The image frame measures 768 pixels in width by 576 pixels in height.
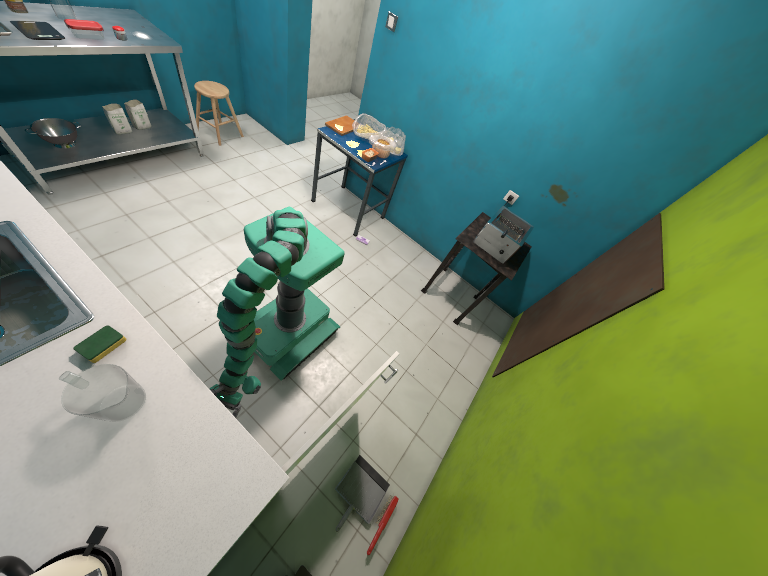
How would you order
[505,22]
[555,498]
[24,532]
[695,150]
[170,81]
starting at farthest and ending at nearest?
[170,81]
[505,22]
[695,150]
[555,498]
[24,532]

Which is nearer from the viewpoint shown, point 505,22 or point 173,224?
point 505,22

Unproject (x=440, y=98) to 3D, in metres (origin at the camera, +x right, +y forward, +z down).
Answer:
(0.418, 2.024, -1.403)

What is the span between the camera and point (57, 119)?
205.1cm

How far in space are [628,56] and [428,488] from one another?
259.9cm

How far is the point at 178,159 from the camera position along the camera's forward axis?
2614 mm

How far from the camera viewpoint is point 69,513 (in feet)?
2.07

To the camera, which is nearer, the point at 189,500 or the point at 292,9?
the point at 189,500

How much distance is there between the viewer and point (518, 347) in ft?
6.57

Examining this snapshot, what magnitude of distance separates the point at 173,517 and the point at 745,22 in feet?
8.89

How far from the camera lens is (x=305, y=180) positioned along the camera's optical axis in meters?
2.97

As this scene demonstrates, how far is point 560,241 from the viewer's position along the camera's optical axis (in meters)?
2.06

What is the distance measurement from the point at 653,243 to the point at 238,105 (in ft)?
13.45

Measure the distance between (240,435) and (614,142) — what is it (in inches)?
91.60

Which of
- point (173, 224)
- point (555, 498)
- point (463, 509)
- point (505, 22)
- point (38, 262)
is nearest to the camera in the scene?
point (555, 498)

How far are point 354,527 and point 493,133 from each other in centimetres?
259.9

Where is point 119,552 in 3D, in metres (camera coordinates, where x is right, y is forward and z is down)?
(-0.600, 0.620, 0.600)

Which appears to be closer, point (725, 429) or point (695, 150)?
point (725, 429)

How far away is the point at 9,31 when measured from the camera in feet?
5.08

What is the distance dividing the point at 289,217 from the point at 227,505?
2.796 feet

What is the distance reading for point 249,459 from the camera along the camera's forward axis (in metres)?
0.78

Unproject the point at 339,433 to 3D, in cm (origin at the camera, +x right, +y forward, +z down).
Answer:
(-27.5, 169.1, 90.0)

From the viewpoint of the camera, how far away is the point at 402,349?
2.14m
